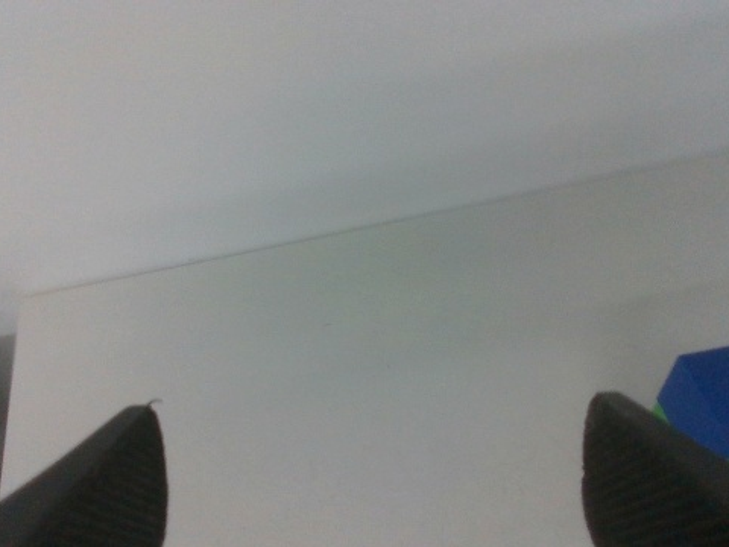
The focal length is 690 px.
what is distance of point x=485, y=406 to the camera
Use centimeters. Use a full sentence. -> From where the picture was taken, point x=485, y=406 is about 57.2 centimetres away.
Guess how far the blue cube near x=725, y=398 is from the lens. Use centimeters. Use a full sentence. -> The z-distance from the camera to the blue cube near x=725, y=398 is 40.8 centimetres.
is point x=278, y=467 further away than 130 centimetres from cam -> no
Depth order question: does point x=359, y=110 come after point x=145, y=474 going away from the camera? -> yes
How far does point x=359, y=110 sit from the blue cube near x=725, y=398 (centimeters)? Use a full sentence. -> The distance from the blue cube near x=725, y=398 to point x=359, y=110 is 36.6 centimetres.
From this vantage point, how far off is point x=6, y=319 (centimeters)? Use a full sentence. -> Point x=6, y=319 appears at a camera distance of 69.0 centimetres.
